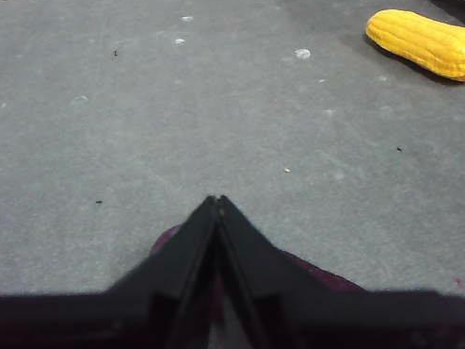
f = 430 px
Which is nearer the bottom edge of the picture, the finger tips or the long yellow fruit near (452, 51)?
the finger tips
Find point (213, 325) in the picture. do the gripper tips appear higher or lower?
higher
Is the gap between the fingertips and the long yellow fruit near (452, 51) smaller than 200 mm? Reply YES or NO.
NO
